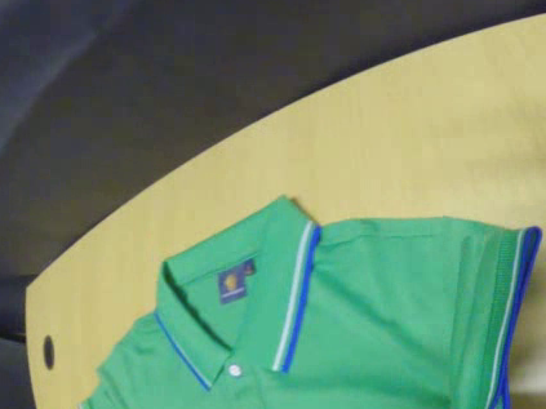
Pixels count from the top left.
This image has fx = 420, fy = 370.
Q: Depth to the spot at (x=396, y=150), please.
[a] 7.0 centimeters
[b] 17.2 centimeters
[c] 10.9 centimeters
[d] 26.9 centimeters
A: d
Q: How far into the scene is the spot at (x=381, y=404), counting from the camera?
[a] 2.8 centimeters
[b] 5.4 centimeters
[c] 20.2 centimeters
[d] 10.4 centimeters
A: c
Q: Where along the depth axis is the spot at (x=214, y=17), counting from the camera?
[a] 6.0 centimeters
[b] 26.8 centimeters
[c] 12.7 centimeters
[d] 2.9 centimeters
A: b
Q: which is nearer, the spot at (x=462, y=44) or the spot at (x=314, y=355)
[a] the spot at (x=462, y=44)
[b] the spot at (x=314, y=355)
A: b
